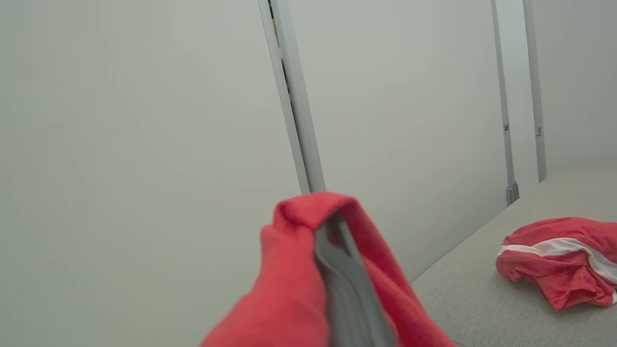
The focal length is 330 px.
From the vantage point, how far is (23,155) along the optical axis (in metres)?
0.471

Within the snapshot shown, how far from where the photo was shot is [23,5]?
1.520 ft

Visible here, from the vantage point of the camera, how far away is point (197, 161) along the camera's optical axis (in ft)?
2.043

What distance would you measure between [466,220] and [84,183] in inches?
47.79

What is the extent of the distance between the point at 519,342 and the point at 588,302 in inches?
4.37

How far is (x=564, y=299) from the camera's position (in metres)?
0.413

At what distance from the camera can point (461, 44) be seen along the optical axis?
44.87 inches

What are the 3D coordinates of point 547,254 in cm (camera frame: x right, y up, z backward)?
(34.9, -11.9, -45.4)

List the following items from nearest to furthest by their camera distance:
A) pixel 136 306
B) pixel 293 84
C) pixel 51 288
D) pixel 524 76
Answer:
1. pixel 51 288
2. pixel 136 306
3. pixel 293 84
4. pixel 524 76

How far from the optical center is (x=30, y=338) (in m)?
0.473

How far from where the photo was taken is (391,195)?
964 mm

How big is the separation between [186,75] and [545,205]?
2.806 feet

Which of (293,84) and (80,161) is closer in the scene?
(80,161)

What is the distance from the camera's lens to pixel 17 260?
1.530ft

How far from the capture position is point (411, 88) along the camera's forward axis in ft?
3.247

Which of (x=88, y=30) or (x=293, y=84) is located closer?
(x=88, y=30)

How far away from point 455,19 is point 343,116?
62.9 centimetres

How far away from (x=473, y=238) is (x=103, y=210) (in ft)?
2.414

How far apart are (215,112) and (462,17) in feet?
3.216

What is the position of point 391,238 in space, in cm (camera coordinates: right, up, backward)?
(24.9, -19.4, -96.9)

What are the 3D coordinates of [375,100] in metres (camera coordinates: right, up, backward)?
(0.184, 0.200, -0.898)

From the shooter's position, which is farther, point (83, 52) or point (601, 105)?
point (601, 105)

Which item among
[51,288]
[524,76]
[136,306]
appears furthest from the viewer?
[524,76]
